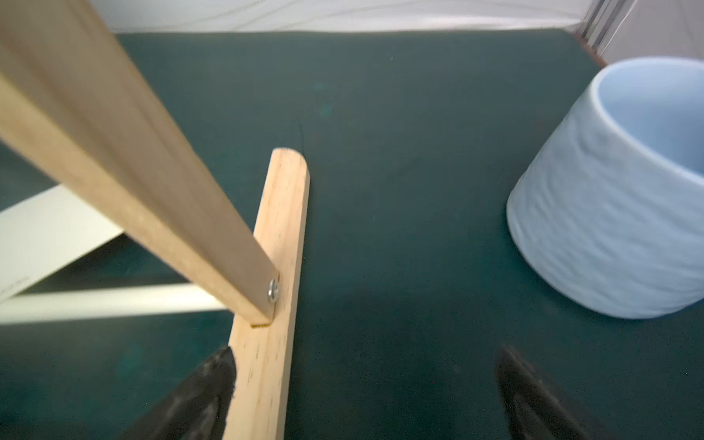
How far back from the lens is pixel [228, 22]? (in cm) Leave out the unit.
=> 39.5
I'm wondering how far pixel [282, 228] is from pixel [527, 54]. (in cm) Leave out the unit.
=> 36.4
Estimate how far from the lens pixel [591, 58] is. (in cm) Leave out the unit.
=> 31.4
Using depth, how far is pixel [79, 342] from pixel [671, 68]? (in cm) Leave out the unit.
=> 34.9
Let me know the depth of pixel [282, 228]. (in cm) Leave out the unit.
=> 18.0
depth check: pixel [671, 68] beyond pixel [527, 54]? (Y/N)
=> N
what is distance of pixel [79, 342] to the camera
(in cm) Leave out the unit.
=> 16.0
